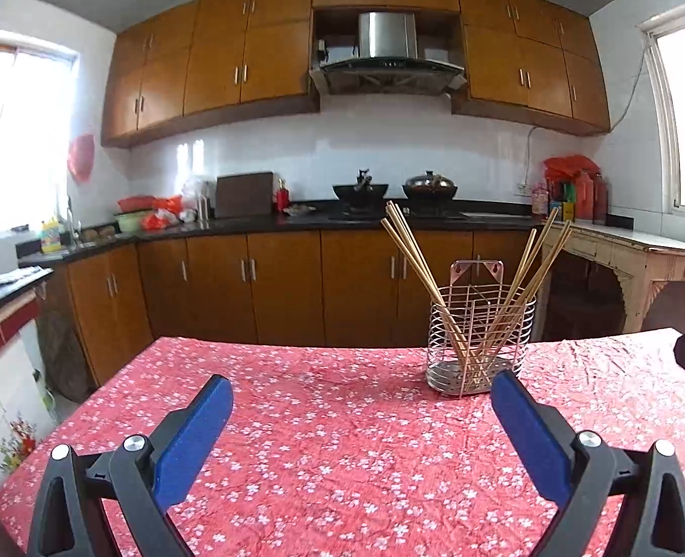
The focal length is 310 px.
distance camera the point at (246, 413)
around 0.356 m
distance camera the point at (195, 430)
around 0.081 m
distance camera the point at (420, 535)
around 0.184 m
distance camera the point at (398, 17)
around 1.378 m
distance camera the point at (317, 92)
around 1.720 m
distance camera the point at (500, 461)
around 0.252 m
